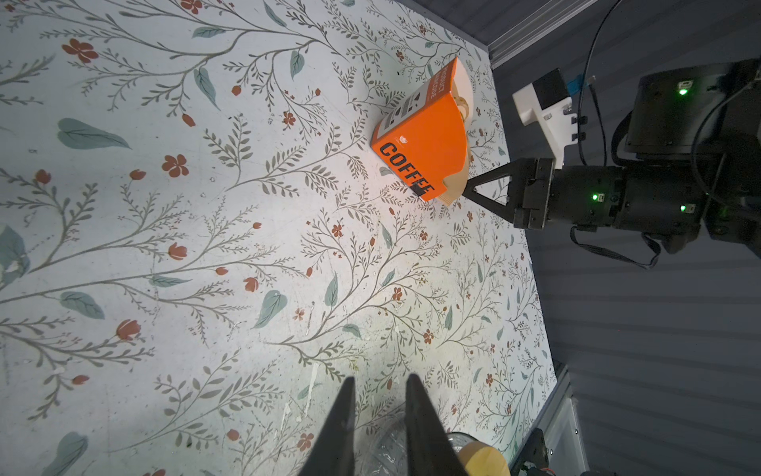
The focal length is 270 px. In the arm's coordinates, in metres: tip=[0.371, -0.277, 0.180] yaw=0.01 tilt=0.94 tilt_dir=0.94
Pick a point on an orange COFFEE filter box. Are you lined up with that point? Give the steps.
Orange COFFEE filter box: at (418, 141)
Going straight down, the gripper lands at: (249, 345)
Error right in the image ~ 0.137 m
Error up in the image ~ 0.195 m
Image right, in the arm's axes = (cos(yaw), sin(yaw)) = (cos(0.01), sin(0.01)) = (1.000, 0.010)
Image up, in the arm's axes = (-sin(yaw), cos(yaw)) = (-0.010, 1.000)
Move = error right * image right + error up * image up = 0.137 * (1.000, 0.010) + 0.195 * (-0.010, 1.000) = (0.135, 0.196) m
Target = tip + move = (0.371, -0.277) + (0.135, 0.196) = (0.506, -0.081) m
Distance to move = sqrt(0.135**2 + 0.196**2) = 0.238 m
Lined up (within 0.02 m)? 0.238 >= 0.02, so no
